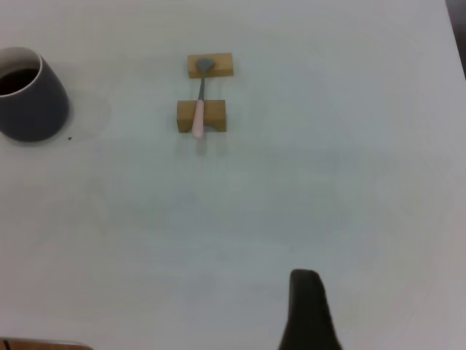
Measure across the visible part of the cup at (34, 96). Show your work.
Real size: about 9.9 cm
Endpoints: (34, 52), (34, 141)
Size in the image = 141 - 52 = 89 px
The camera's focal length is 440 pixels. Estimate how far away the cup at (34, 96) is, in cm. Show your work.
Distance from the camera = focal length * real size / size in the image = 440 * 9.9 / 89 = 48.9 cm
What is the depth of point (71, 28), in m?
0.601
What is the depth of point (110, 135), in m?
0.518
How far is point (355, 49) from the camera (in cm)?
58.0
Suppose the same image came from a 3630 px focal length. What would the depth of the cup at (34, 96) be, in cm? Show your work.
Distance from the camera = focal length * real size / size in the image = 3630 * 9.9 / 89 = 403.8 cm
